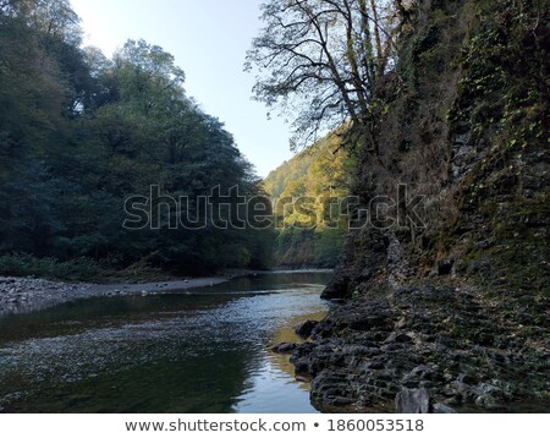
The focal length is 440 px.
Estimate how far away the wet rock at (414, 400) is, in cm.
456.2
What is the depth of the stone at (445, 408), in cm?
435.9
